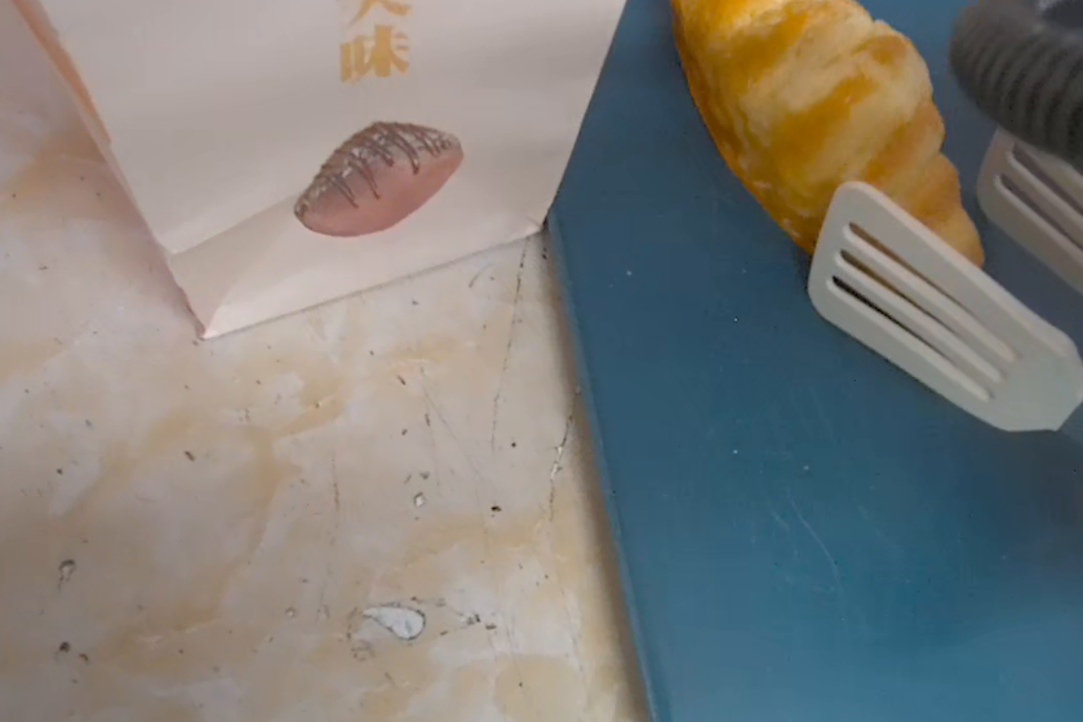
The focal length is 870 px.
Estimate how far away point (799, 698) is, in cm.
27.0
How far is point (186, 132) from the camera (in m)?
0.167
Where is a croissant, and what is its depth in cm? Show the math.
Location: (806, 79)
Opposite edges: (717, 143), (929, 78)
Size in pixels = √((929 − 717)² + (143 − 78)²) = 222 px
Actual size ≈ 6.6 cm
Depth = focal length × actual size ÷ size in pixels = 870 × 6.6 ÷ 222 = 25.9 cm
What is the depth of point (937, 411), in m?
0.307
